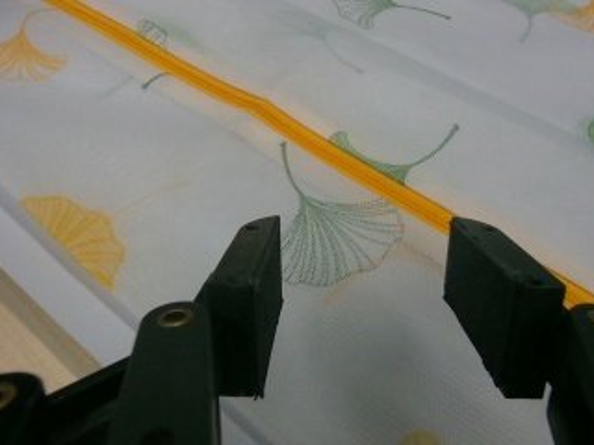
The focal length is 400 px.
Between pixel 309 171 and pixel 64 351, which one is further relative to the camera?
pixel 309 171

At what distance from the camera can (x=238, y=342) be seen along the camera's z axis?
0.07 m

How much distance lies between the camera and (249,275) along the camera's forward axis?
7.3 centimetres

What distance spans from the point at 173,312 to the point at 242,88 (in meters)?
0.13

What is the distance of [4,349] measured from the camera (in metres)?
0.13

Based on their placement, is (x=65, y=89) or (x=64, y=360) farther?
(x=65, y=89)

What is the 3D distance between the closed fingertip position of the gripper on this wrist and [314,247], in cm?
2.7

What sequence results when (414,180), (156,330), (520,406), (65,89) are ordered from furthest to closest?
(65,89) → (414,180) → (520,406) → (156,330)

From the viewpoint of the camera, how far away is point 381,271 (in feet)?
0.42

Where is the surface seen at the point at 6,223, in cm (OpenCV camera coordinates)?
(-10.2, 0.0, 15.1)

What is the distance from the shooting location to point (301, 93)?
17.6 cm

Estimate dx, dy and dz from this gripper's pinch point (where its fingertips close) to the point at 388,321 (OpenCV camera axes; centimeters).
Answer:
(1.0, 2.4, 0.8)

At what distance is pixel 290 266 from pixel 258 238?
46 mm

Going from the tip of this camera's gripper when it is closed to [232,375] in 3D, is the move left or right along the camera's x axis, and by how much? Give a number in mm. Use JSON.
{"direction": "left", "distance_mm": 29}

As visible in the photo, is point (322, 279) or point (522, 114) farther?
point (522, 114)

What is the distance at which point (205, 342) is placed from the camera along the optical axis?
0.06 m

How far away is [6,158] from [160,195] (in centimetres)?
6.9

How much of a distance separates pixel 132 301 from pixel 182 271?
0.02m

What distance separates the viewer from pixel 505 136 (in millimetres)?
158

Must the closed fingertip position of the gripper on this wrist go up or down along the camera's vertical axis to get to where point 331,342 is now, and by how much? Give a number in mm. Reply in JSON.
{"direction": "down", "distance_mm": 29}

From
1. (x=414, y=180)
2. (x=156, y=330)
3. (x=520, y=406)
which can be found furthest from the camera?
(x=414, y=180)

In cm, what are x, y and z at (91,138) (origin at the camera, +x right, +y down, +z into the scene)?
(-8.3, -3.4, 17.0)

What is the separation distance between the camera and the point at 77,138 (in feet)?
0.56

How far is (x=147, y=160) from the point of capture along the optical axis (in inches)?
6.35

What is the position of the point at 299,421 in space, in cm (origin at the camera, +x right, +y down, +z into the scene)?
(0.1, 5.3, 10.6)

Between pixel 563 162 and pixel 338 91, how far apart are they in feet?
0.32

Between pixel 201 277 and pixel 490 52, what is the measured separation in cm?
17.1
